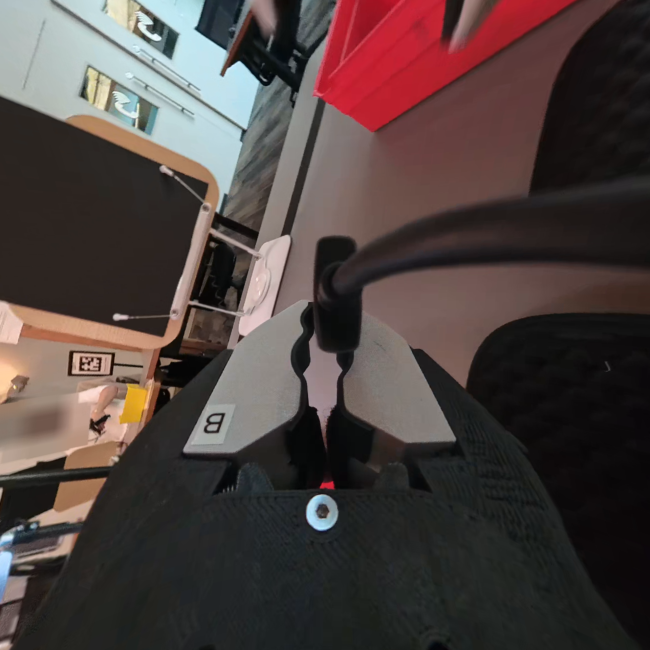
(1) I want to know how far the spot at pixel column 360, row 407 is from the table at column 439, row 182. Roughly is fine.
Solution: The segment joining the spot at pixel column 360, row 407 and the table at column 439, row 182 has a length of 30 centimeters.
(2) I want to know how far the spot at pixel column 125, row 112 is from the red bin at column 404, row 60. Roughly is fine.
Solution: The segment joining the spot at pixel column 125, row 112 and the red bin at column 404, row 60 has a length of 509 centimeters.
(3) I want to know how far the spot at pixel column 199, row 126 is from the spot at pixel column 298, row 8. Roughly is fine.
Solution: The segment joining the spot at pixel column 199, row 126 and the spot at pixel column 298, row 8 has a length of 267 centimeters.
